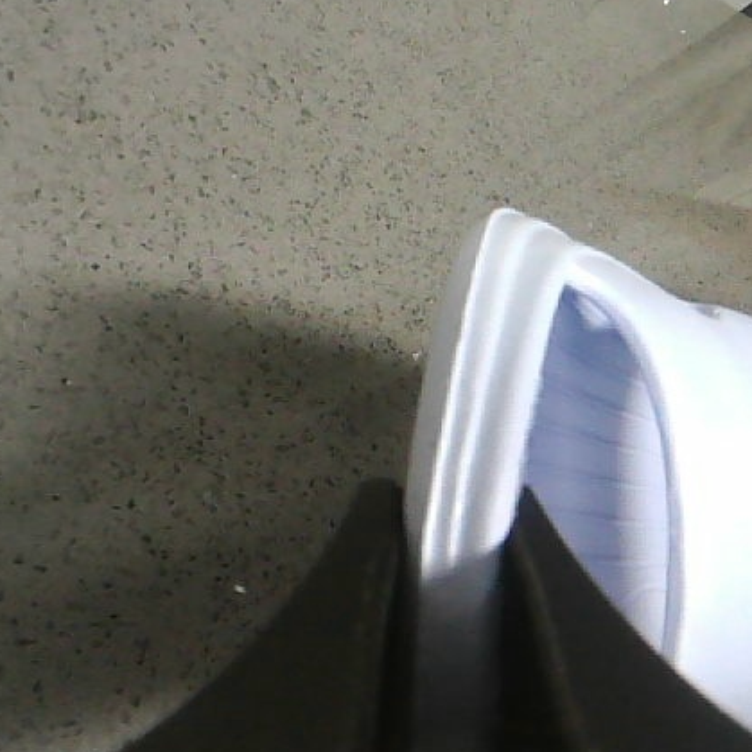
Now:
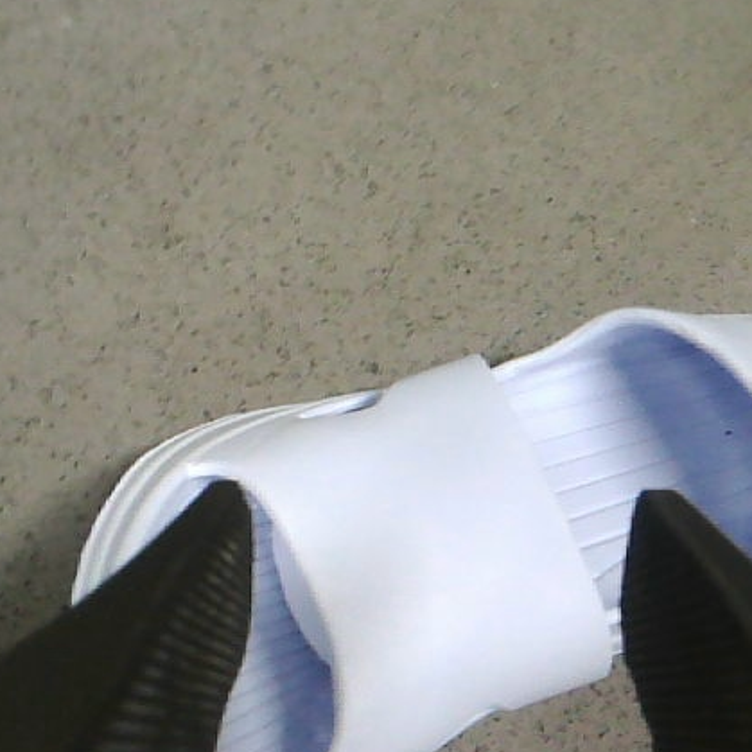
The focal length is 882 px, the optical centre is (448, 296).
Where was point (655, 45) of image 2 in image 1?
[575, 46]
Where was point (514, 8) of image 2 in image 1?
out of view
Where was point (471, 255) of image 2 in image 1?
[390, 209]
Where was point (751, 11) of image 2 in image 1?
[655, 38]
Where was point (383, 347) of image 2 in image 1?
[295, 285]
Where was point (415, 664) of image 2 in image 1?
hidden
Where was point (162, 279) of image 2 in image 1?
[71, 157]
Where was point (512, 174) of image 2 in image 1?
[437, 137]
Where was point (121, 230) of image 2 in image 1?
[30, 90]
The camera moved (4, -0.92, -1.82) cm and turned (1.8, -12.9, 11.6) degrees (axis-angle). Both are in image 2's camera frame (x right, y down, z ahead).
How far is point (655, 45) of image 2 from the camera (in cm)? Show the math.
In image 1: (575, 46)
Lens distortion: small
With the camera's turn undone = (575, 46) rotated by (-1.8, 12.9, -11.6) degrees = (730, 21)
Parallax in x = 730 − 655 = 75 px
Pixels from centre = 730 − 448 = 282 px
Depth = (focal length × move right − pixels from centre × move ahead) ÷ parallax = (882 × 4 − 282 × (-1.82)) ÷ 75 = (3528 − (-513.24)) ÷ 75 = 4041.24 ÷ 75 = 53.9 cm
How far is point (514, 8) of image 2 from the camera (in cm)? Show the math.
In image 1: out of view, so can't triangulate
Depth ≈ 48.2 cm
